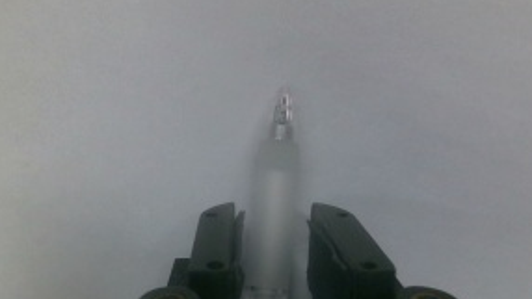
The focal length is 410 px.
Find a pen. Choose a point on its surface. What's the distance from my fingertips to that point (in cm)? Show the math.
Where the fingertips would meet: at (269, 234), depth ≈ 11.2 cm
Pen: at (274, 182), depth ≈ 11.2 cm
Ahead = object depth - fingertip depth = 11.2 - 11.2 = 0.0 cm
Right of the fingertips ≈ 0.1 cm
Down from the fingertips ≈ -1.4 cm
Total distance = √(ahead² + right² + down²) = √(0.0² + 0.1² + (-1.4)²) = 1.4 cm
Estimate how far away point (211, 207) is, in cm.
11.5
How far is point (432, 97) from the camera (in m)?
0.12
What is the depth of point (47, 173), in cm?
11.5
